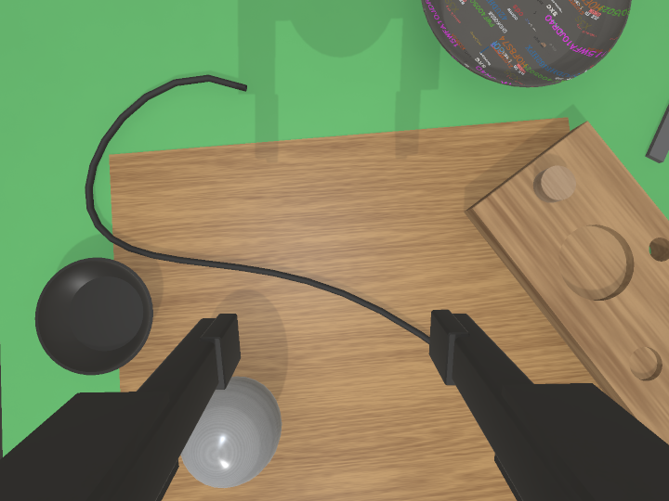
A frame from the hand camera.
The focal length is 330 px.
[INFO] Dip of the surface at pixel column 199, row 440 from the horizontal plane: 23 deg
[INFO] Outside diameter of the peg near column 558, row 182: 0.9 inches
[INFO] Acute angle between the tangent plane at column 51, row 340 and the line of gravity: 38 deg
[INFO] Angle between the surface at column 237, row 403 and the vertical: 39 deg
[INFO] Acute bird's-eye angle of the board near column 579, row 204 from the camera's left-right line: 53 deg
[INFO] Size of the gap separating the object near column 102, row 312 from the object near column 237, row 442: 1.9 inches
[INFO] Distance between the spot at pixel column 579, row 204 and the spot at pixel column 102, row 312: 12.8 inches
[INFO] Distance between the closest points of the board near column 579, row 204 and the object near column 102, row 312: 8.5 inches
